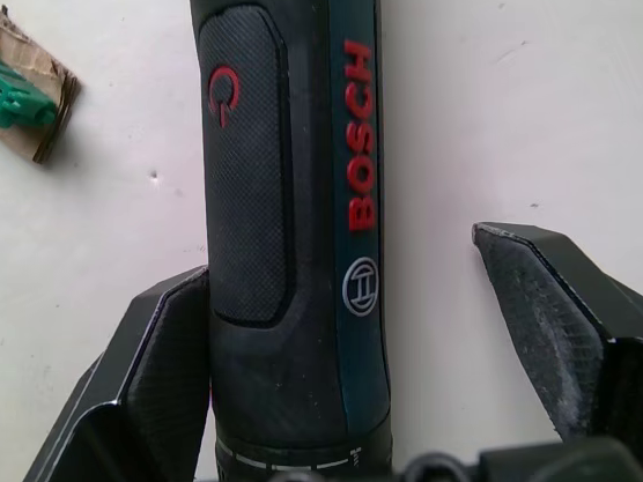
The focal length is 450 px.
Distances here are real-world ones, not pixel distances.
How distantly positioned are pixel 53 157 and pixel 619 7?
0.457ft

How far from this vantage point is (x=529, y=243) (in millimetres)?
80

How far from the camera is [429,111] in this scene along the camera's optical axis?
0.103 meters

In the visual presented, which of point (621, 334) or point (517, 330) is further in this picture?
point (517, 330)

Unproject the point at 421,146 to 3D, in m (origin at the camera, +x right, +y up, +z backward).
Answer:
(0.023, 0.022, -0.104)

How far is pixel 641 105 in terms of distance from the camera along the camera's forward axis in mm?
97

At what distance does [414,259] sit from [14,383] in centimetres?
11.8

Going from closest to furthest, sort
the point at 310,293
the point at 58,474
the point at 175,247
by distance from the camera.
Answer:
the point at 58,474 → the point at 310,293 → the point at 175,247

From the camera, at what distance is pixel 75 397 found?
0.064 meters

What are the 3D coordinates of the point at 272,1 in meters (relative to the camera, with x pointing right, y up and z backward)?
(-0.008, 0.041, -0.075)

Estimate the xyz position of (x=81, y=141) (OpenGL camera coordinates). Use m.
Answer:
(-0.063, 0.026, -0.116)

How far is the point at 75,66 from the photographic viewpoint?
114 mm

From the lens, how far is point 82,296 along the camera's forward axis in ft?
0.397

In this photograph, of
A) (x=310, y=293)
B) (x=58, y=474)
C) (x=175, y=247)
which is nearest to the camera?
(x=58, y=474)

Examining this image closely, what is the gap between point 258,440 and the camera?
0.086 meters

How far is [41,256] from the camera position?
12.2 cm

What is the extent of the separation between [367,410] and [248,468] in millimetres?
26

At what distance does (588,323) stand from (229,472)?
0.072m

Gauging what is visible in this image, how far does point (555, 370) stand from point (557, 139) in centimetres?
5.3

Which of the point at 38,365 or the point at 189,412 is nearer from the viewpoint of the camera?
the point at 189,412

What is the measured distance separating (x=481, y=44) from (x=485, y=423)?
86 mm

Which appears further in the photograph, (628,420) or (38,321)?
(38,321)

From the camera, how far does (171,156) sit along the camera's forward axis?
11.3 centimetres
